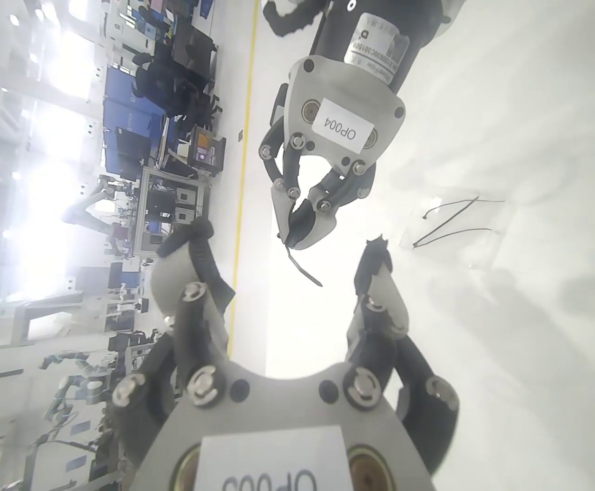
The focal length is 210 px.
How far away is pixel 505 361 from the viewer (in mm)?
244

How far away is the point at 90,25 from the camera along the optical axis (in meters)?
3.424

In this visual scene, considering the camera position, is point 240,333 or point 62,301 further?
point 62,301

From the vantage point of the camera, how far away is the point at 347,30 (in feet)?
0.363

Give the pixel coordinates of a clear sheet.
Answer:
[483,242]

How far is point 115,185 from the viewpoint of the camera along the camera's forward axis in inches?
118.94

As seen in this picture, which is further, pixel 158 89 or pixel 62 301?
pixel 62 301

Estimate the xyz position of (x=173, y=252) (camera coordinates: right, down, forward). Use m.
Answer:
(-0.055, 0.004, 0.101)

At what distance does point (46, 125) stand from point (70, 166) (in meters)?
0.672

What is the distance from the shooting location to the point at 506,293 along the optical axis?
0.249 m

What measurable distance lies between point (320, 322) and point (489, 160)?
0.394 meters

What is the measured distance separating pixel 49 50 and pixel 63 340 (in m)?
4.862

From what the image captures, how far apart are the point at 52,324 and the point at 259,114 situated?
16.731 ft

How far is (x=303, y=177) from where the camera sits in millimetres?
551

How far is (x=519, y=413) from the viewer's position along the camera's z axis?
0.232 m

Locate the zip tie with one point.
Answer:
(304,271)

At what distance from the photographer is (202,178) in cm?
332.0

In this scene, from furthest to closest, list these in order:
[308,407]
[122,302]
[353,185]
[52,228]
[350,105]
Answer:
[122,302], [52,228], [353,185], [350,105], [308,407]

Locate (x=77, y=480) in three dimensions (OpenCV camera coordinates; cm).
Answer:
(-301.1, 341.2, 299.4)
